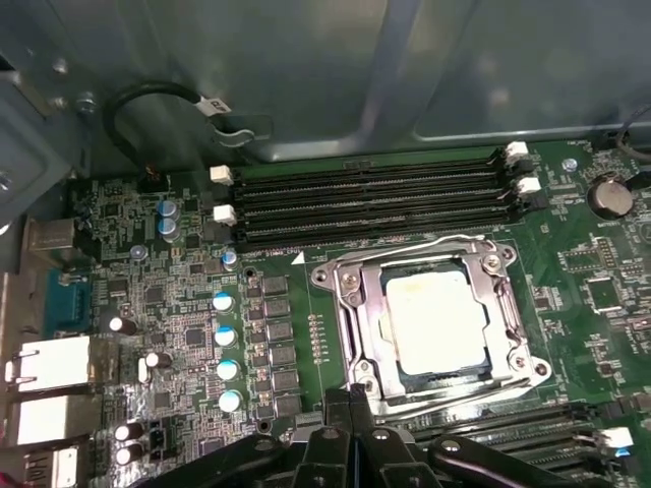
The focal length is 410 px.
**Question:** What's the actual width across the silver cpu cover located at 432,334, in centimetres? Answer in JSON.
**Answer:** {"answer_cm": 8.4}

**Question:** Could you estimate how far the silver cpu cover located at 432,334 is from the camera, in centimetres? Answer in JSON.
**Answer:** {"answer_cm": 17.7}

